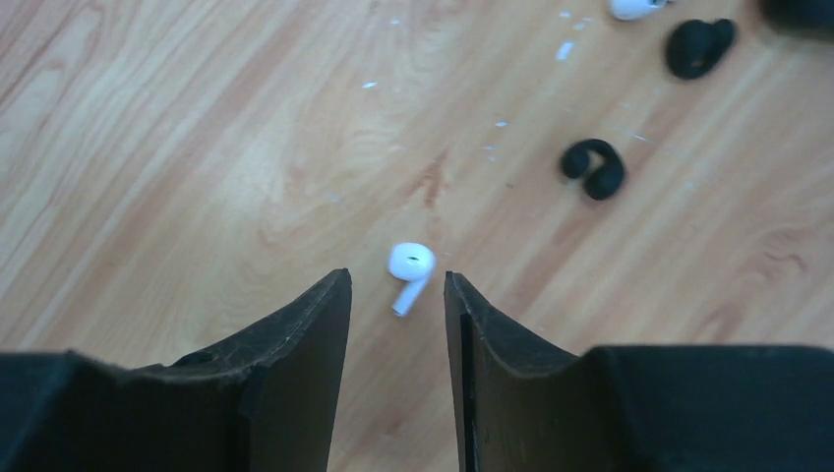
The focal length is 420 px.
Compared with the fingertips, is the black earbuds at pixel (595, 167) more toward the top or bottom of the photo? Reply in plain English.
The black earbuds at pixel (595, 167) is nearer the top of the photo than the fingertips.
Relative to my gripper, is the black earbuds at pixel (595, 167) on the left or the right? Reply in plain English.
To grasp the black earbuds at pixel (595, 167), the jaws have to slide right.
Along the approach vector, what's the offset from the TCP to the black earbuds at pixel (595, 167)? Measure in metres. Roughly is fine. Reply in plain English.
The forward distance from the fingertips along the gripper's axis to the black earbuds at pixel (595, 167) is 0.05 m.
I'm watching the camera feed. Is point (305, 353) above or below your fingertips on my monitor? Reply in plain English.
Point (305, 353) appears below the fingertips in the image.
